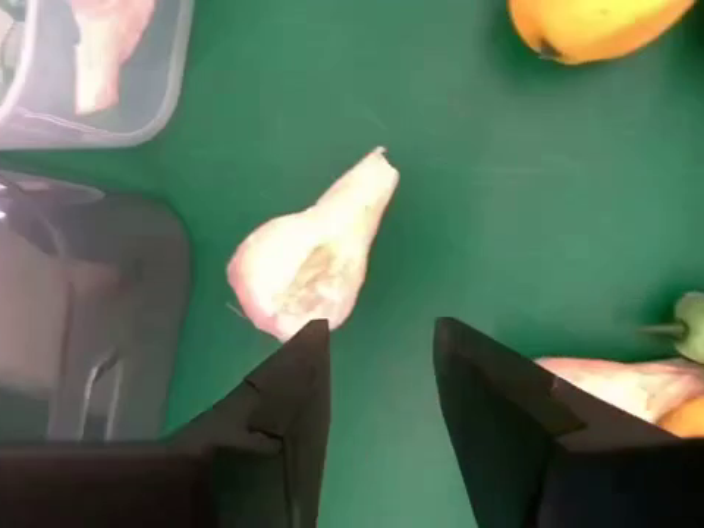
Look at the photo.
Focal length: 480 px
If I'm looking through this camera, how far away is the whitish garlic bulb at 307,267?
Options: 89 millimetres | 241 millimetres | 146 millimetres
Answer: 146 millimetres
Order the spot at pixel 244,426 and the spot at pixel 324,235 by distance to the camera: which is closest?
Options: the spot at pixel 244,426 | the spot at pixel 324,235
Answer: the spot at pixel 244,426
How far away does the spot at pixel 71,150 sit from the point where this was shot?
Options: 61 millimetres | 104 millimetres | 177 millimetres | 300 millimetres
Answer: 177 millimetres
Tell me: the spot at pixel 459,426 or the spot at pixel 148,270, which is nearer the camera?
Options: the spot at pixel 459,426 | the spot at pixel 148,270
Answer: the spot at pixel 459,426
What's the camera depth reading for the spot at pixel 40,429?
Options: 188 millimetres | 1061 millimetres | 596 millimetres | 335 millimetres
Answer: 188 millimetres
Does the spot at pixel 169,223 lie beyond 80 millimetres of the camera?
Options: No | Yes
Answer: Yes
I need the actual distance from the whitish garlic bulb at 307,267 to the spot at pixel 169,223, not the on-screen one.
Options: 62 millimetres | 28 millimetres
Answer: 62 millimetres
